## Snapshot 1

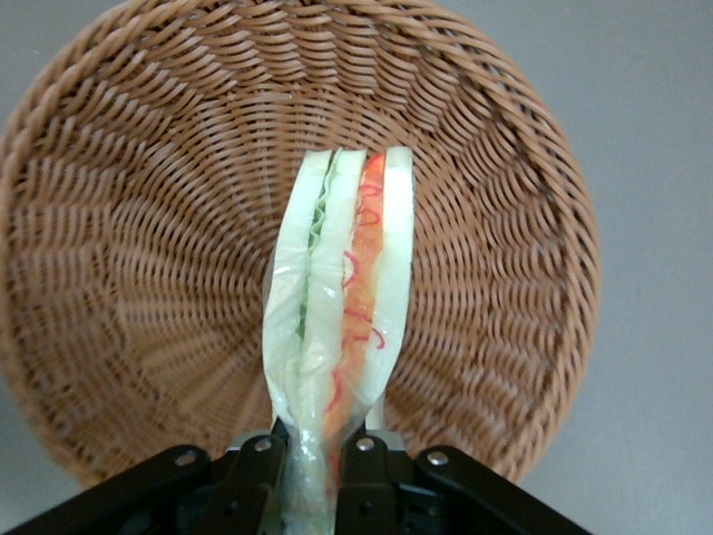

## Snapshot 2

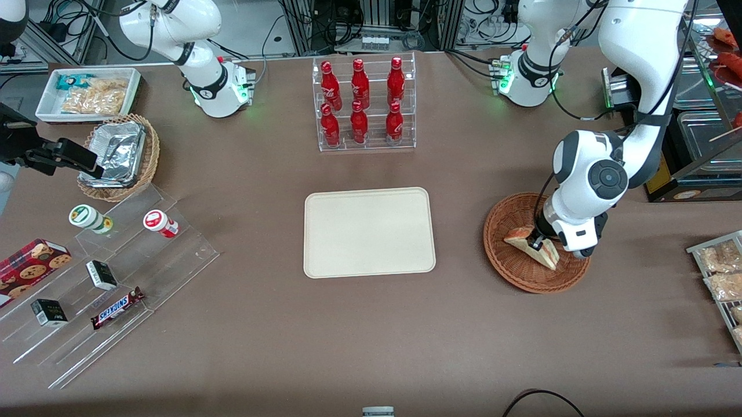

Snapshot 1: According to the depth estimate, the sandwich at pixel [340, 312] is 5.5 inches from the camera.
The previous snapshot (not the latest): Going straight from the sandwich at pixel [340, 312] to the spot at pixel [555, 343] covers 4.7 inches.
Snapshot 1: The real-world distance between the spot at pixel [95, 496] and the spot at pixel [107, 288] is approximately 7.0 inches.
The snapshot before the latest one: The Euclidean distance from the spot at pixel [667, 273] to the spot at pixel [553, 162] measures 5.1 inches.
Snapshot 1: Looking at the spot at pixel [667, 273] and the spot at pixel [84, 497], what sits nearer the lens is the spot at pixel [84, 497].
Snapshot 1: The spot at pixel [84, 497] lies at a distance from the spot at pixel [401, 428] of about 7.3 inches.
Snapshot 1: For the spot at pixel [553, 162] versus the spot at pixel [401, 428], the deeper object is the spot at pixel [401, 428].
